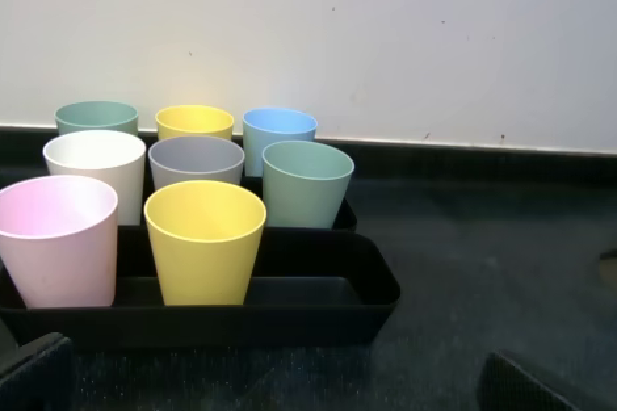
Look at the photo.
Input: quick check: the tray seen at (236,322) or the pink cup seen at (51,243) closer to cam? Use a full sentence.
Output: Of the tray seen at (236,322) and the pink cup seen at (51,243), the lower depth value goes to the pink cup.
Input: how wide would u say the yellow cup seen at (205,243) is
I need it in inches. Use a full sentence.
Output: The width of the yellow cup seen at (205,243) is 2.6 inches.
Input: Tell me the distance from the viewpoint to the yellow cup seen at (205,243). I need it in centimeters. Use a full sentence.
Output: The distance between the lens and the yellow cup seen at (205,243) is 24.1 centimeters.
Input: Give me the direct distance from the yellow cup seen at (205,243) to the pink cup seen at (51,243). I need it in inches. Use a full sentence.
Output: Taking depth into account, the yellow cup seen at (205,243) and the pink cup seen at (51,243) are 3.3 inches apart.
